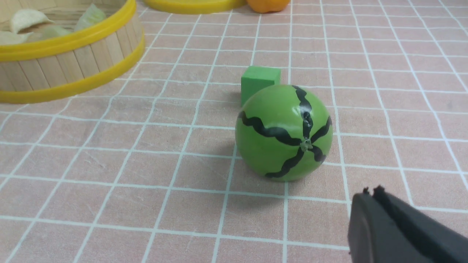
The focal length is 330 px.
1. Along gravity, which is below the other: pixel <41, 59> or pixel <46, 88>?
Pixel <46, 88>
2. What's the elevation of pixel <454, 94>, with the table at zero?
Around 0.0 cm
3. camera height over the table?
Around 22.1 cm
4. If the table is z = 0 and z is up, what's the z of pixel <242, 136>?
Around 4.5 cm
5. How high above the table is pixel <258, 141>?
Around 5.1 cm
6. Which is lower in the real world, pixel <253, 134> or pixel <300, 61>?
Pixel <300, 61>
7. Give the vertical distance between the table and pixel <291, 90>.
Around 7.3 cm
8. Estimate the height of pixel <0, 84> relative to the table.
Around 2.7 cm
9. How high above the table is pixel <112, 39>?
Around 4.6 cm
